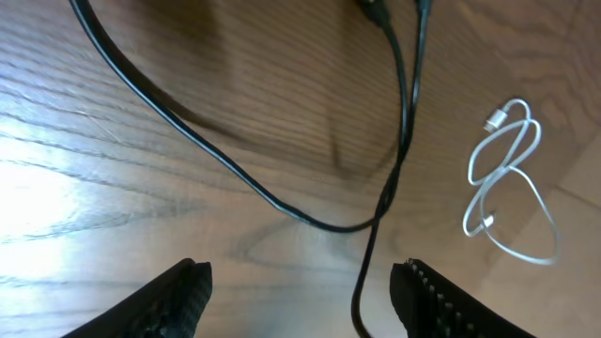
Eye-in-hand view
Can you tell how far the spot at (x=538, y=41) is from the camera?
0.277 metres.
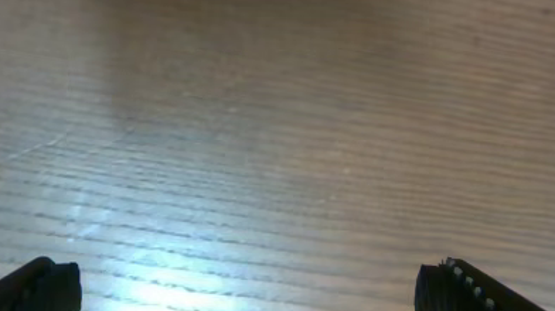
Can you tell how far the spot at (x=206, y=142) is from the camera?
0.193 metres.
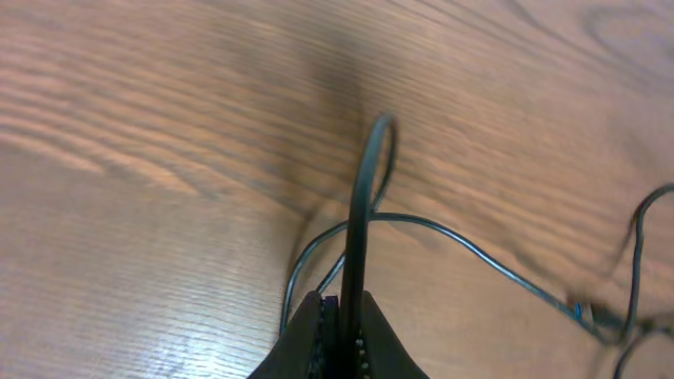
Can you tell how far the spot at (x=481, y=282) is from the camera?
0.256 metres.
